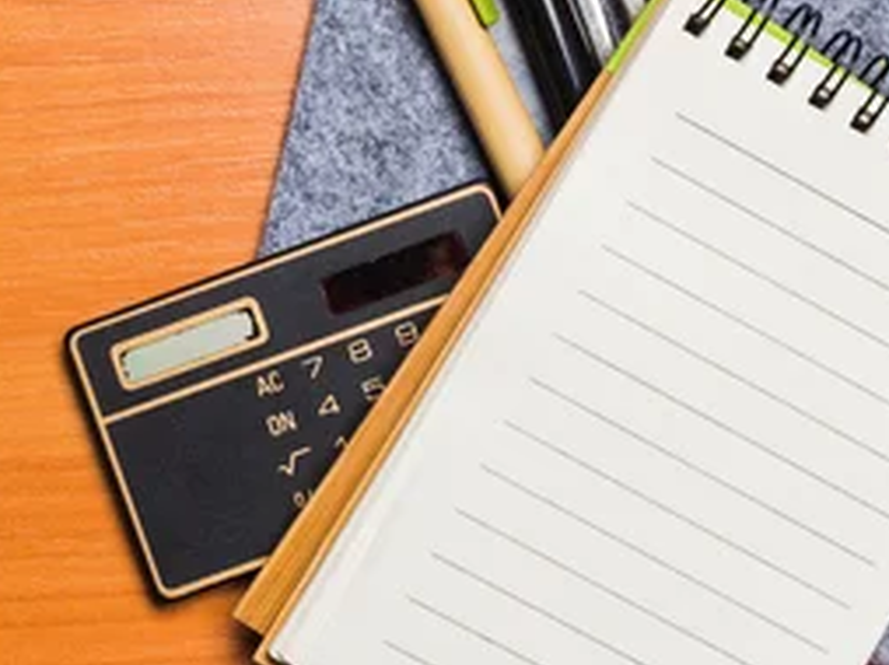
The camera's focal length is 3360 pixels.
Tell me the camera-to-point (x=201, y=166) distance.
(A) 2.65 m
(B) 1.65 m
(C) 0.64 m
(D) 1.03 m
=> (C)
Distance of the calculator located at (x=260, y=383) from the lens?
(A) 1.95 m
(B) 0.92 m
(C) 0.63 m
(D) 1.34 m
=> (C)
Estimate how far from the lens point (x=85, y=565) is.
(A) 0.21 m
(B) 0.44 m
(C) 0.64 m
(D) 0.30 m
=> (C)
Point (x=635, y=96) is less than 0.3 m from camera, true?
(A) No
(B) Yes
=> (A)
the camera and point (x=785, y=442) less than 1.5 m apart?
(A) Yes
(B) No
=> (A)
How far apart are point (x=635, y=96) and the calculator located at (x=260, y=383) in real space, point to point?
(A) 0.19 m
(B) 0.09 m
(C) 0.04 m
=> (B)
